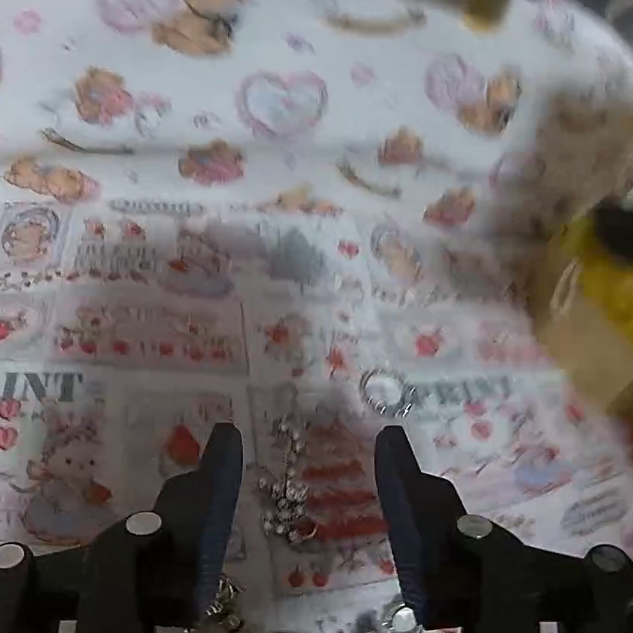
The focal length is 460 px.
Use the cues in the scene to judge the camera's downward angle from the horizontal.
roughly 48°

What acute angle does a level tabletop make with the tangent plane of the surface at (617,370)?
roughly 89°

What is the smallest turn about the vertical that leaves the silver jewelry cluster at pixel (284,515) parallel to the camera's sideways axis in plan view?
roughly 82°

